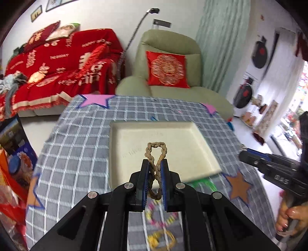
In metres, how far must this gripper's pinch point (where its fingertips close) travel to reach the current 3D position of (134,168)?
0.164

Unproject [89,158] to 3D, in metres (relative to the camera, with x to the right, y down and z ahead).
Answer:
(-0.171, 0.067, 0.271)

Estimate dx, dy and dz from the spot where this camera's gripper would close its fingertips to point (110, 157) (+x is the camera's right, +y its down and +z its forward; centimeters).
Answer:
(-10.7, 2.6, 13.8)

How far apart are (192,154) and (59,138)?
0.424 meters

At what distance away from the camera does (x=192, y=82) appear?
3.822 feet

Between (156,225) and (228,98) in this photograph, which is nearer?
(156,225)

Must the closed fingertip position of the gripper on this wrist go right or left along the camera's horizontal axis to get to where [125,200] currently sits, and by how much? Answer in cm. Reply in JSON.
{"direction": "left", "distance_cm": 1.8}

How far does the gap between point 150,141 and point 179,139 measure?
0.099 metres

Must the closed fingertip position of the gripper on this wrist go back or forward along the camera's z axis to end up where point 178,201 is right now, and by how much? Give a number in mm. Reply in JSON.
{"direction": "back", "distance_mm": 65}

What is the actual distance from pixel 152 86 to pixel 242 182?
0.927 m

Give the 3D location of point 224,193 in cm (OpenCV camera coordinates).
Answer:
(19.1, 17.1, 25.8)

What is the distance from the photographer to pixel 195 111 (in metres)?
0.544

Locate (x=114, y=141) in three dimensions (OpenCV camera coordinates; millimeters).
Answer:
(-116, 27, 322)

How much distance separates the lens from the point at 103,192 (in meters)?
0.218

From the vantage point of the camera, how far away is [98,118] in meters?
0.383

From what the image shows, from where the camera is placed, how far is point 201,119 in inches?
20.11

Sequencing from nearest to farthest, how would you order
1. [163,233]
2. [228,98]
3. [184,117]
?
[163,233] < [184,117] < [228,98]

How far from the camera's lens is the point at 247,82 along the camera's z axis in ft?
4.451

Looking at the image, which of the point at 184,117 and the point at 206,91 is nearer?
the point at 184,117

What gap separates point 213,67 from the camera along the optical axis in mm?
1063

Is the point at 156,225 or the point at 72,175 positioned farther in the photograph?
the point at 72,175

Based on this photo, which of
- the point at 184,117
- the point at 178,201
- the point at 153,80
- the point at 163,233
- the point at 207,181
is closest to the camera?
the point at 178,201

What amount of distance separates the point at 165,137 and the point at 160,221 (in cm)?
24.7

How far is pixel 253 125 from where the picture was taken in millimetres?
1725

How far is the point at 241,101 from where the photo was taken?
5.274 ft

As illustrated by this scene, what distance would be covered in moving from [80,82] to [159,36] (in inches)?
36.20

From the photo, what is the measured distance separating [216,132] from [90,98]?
58.1 centimetres
